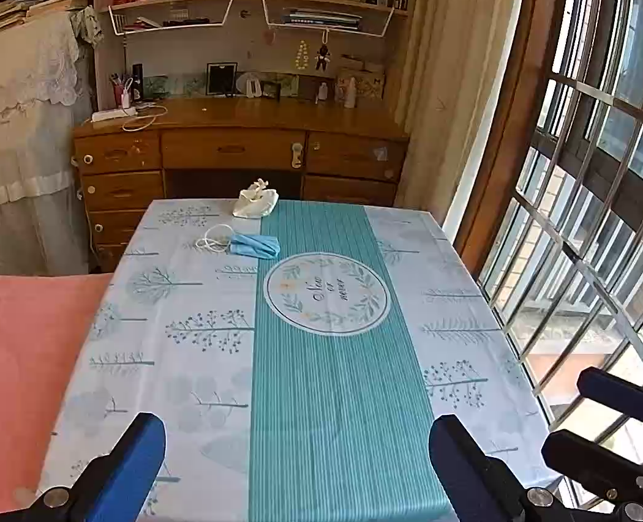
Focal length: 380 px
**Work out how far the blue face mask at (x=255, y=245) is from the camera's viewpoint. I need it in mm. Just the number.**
674

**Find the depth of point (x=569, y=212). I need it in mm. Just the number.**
799

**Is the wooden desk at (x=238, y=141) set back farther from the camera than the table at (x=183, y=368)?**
yes

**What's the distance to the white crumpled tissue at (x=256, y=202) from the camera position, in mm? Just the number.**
742

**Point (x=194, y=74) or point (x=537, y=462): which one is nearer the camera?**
point (x=537, y=462)

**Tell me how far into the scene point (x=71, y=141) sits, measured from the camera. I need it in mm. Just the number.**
1186

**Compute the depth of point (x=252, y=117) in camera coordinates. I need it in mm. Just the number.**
1243

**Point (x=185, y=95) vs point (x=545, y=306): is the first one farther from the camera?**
yes

